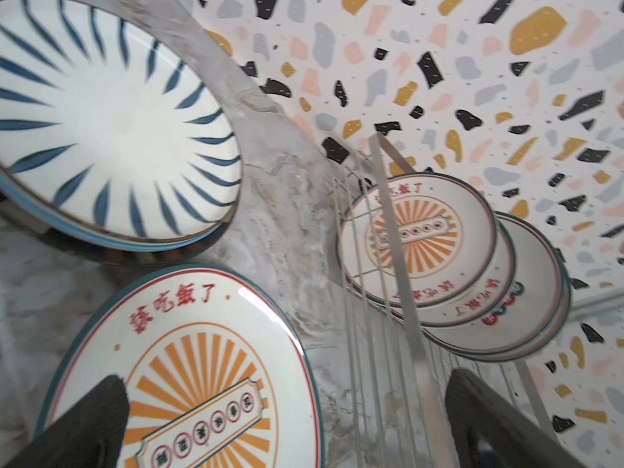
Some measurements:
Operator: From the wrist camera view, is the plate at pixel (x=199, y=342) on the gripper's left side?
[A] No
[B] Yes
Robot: [B]
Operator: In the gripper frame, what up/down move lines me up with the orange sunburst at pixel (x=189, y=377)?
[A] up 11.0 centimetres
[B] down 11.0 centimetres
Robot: [B]
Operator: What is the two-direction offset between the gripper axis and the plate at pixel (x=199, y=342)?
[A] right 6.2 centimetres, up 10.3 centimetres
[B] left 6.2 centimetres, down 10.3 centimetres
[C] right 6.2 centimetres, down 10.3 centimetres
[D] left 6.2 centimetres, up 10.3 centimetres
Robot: [B]
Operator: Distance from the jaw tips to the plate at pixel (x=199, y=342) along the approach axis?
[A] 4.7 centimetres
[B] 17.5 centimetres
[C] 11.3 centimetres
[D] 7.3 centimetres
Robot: [C]
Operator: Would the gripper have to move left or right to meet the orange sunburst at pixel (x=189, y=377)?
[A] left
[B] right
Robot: [A]
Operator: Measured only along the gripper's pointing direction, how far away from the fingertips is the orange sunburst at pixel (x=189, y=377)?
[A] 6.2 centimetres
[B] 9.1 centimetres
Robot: [B]
